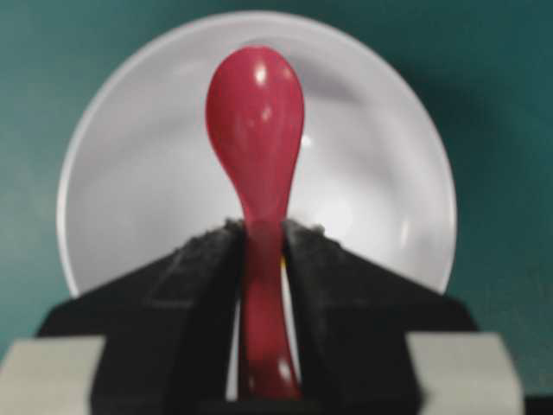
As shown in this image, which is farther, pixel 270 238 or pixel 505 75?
pixel 505 75

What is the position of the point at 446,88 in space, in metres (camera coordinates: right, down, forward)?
(0.085, -0.063, 0.277)

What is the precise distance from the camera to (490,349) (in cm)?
7.5

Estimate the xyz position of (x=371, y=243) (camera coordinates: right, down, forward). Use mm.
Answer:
(45, 13, 259)

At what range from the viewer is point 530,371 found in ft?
0.881

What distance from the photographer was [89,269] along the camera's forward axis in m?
0.245

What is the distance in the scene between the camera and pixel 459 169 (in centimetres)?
27.6

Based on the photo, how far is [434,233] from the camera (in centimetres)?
21.8

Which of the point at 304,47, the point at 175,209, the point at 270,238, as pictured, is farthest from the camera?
the point at 175,209

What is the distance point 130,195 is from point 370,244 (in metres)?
0.116

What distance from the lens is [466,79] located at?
0.903ft

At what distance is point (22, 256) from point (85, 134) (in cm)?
10.9

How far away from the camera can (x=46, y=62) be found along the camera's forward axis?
1.039 feet

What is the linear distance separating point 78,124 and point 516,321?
25.1 centimetres

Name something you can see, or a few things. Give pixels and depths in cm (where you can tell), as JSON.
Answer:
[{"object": "block", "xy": [282, 260]}, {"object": "bowl", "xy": [130, 174], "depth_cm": 26.7}, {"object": "spoon", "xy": [257, 111]}]

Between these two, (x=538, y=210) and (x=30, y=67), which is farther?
(x=30, y=67)

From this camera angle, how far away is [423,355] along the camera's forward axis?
0.075 meters

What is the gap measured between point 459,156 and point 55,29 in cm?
23.0
